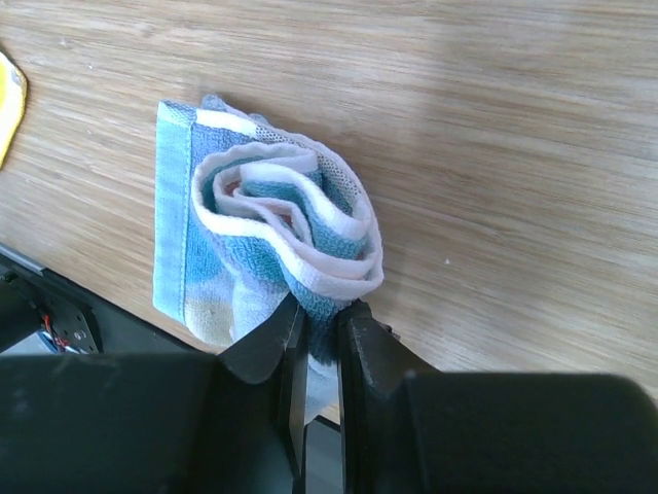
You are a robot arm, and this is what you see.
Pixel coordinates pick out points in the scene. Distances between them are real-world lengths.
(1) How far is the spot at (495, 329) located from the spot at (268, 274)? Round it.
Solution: 10 cm
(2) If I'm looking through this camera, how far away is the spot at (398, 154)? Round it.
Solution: 15 cm
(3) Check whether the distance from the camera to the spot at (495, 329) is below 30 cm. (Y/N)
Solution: Y
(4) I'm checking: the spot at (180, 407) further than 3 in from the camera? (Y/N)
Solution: N
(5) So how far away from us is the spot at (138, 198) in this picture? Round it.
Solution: 25 cm
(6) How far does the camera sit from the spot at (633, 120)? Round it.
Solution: 11 cm
